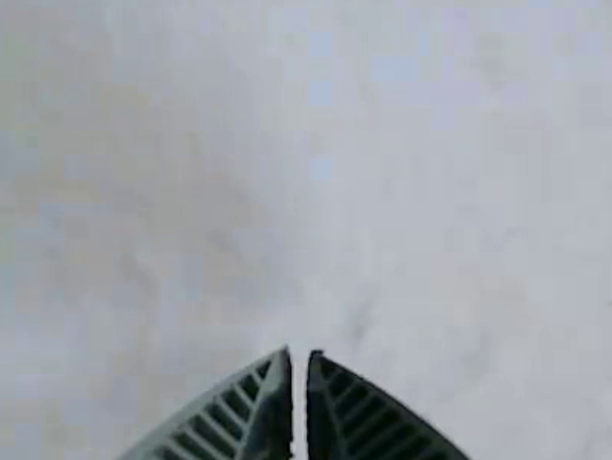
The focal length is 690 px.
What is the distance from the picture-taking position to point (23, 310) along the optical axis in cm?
14.5

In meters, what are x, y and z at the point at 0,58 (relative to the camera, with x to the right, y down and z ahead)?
(-0.061, -0.034, 0.142)

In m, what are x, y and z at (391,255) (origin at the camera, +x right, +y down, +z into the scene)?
(0.018, 0.005, 0.143)

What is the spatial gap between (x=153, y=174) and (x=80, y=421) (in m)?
0.054

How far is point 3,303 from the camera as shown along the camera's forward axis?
14.5 cm

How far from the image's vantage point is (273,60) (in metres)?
0.141

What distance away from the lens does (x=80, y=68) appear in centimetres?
14.2

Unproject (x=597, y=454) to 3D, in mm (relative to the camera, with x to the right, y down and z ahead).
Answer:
(62, 48, 144)

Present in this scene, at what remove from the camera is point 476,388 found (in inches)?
5.67

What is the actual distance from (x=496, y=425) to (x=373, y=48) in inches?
3.26

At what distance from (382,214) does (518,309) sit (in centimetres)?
3.5

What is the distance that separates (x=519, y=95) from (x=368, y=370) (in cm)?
6.5

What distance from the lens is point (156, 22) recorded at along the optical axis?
141mm

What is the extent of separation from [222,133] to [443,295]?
5.7 centimetres

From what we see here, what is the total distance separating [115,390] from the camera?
0.478 feet

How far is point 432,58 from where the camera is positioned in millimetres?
140

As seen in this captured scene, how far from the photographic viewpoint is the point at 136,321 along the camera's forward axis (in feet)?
0.475

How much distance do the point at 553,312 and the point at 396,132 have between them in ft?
0.165
